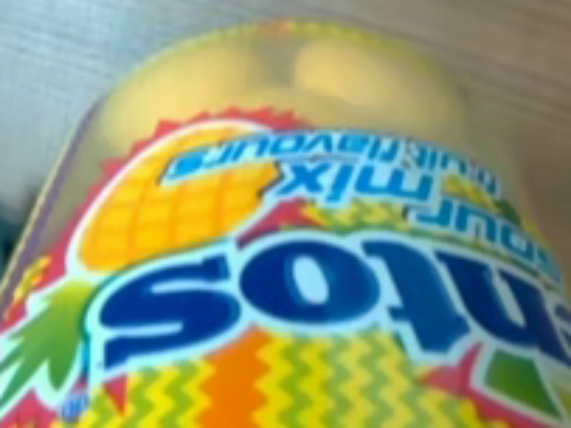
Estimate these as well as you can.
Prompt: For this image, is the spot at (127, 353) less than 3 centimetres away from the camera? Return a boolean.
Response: false

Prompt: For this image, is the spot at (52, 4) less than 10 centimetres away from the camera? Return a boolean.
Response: false

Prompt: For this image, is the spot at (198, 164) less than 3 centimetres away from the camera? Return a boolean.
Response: false

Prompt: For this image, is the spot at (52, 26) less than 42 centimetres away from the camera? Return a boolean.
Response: true

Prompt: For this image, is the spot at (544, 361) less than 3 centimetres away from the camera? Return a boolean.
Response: false

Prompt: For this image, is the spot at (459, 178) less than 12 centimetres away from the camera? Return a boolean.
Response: true

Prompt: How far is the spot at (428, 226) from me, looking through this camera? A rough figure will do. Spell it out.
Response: seven centimetres

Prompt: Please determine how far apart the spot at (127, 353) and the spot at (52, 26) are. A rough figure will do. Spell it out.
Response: fourteen centimetres

